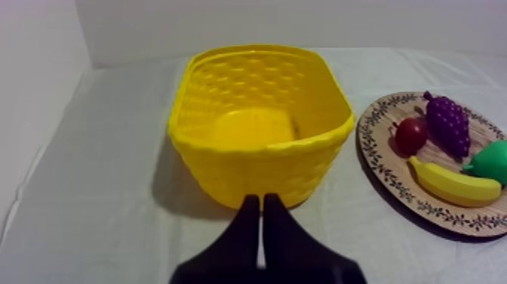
At the same range, which of the basket seen at (261, 121) or the small red fruit seen at (410, 137) would return fewer points to a depth camera?
Answer: the small red fruit
Suppose a robot must pull the small red fruit seen at (410, 137), not push it, so it lines up with the image centre. Which side of the small red fruit seen at (410, 137) should the gripper hold, right or left?
Answer: left
Held up at the same distance, which would hide a larger area of the wall behind it, the basket seen at (261, 121) or the small red fruit seen at (410, 137)?
Answer: the basket
